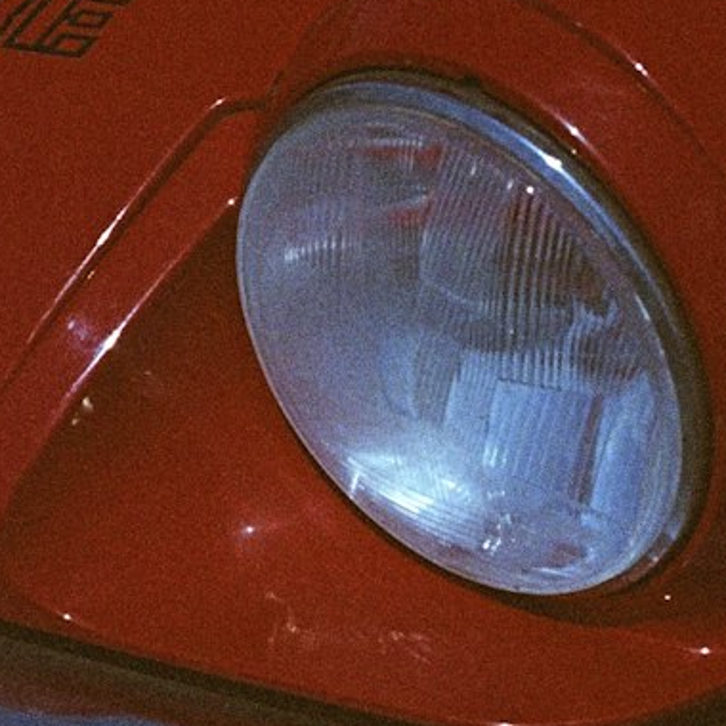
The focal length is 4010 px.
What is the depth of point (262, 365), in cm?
129.0
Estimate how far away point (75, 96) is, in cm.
134.4
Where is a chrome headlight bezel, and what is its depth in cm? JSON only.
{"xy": [600, 256], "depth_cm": 121.2}
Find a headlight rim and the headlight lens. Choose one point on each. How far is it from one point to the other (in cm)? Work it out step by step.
Headlight rim: at (621, 251), depth ≈ 120.7 cm
Headlight lens: at (469, 337), depth ≈ 125.1 cm
Difference across the image ≈ 5.0 cm
Depth difference = 125.1 - 120.7 = 4.4 cm
Distance = sqrt(difference across the image^2 + depth difference^2) = sqrt(5.0^2 + 4.4^2) = 6.7 cm
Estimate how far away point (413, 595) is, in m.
1.281
